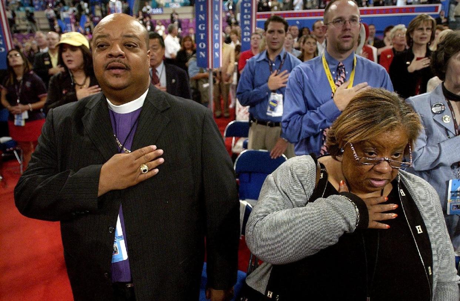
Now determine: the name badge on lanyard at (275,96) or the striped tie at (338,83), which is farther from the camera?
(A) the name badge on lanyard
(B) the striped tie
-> A
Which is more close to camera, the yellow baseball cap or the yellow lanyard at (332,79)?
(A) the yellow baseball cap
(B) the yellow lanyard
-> B
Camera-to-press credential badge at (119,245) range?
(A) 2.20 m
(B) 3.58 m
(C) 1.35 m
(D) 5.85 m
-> C
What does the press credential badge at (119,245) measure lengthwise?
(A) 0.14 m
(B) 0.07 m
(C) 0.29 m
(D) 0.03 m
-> A
